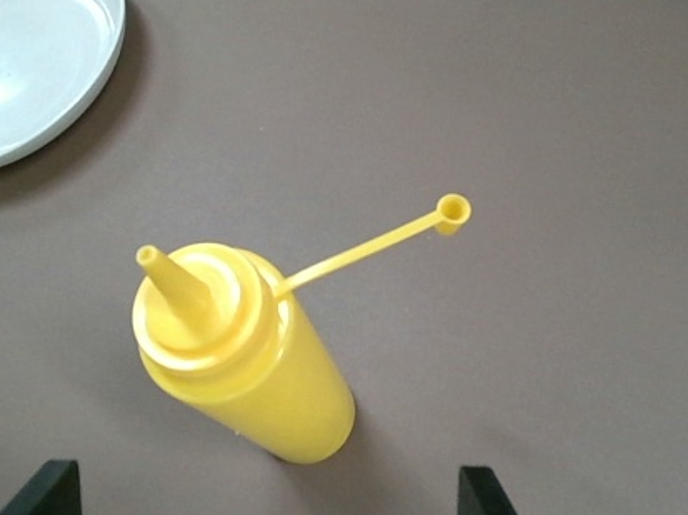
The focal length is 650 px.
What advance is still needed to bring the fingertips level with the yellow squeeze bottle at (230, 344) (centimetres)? 0.9 cm
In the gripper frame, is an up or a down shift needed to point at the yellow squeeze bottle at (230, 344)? up
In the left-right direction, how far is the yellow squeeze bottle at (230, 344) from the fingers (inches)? left 0.5 in
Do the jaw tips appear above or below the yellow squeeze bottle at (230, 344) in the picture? below
